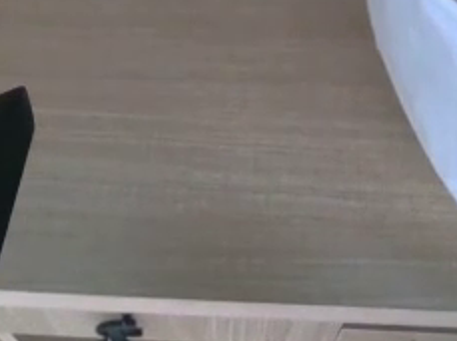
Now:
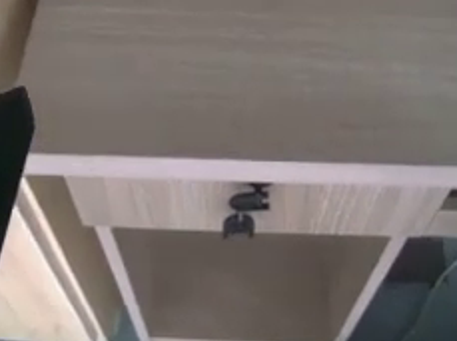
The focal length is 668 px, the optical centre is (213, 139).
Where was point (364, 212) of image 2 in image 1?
[258, 329]
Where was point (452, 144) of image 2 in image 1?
[335, 277]
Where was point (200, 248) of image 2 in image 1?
hidden
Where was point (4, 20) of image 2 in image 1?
out of view
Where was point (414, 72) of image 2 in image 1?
[303, 186]
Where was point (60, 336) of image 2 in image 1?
out of view
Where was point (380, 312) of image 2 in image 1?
out of view
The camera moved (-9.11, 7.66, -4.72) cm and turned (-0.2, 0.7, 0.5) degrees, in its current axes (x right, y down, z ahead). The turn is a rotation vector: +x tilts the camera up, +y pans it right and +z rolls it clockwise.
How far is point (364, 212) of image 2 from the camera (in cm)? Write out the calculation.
In image 1: (258, 329)
Lens distortion: small
Corrected for the turn = (258, 329) rotated by (0.2, -0.7, -0.5) degrees = (251, 326)
Disparity in y = 326 - 212 = 114 px
Pixels from centre = 326 - 139 = 187 px
Depth = (focal length * move down - pixels from centre * move ahead) / disparity = (668 * 7.66 - 187 * (-4.72)) / 114 = (5116.88 - (-882.64)) / 114 = 5999.52 / 114 = 52.6 cm
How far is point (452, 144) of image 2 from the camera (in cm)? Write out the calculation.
In image 1: (335, 277)
Lens distortion: small
Corrected for the turn = (335, 277) rotated by (0.2, -0.7, -0.5) degrees = (328, 273)
Disparity in y = 273 - 144 = 129 px
Pixels from centre = 273 - 139 = 134 px
Depth = (focal length * move down - pixels from centre * move ahead) / disparity = (668 * 7.66 - 134 * (-4.72)) / 129 = (5116.88 - (-632.48)) / 129 = 5749.36 / 129 = 44.6 cm
